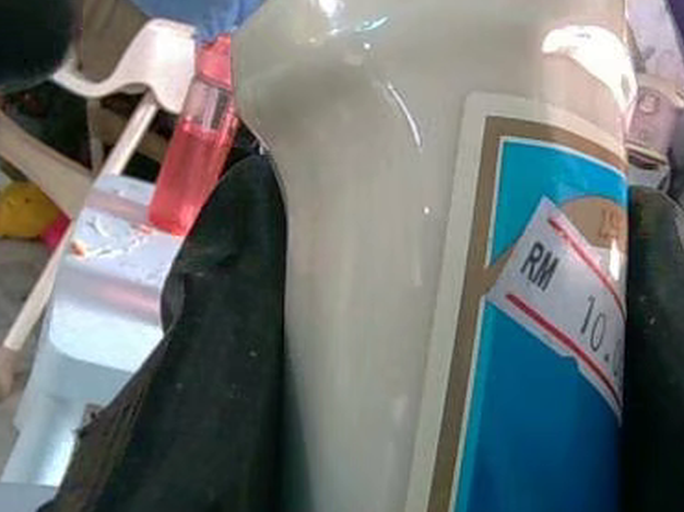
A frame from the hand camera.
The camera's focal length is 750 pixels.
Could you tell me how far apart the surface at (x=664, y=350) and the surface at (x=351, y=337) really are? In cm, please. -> 2.8 cm
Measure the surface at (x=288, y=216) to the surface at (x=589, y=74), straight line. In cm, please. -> 3.2 cm
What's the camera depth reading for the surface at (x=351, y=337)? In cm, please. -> 6.4 cm
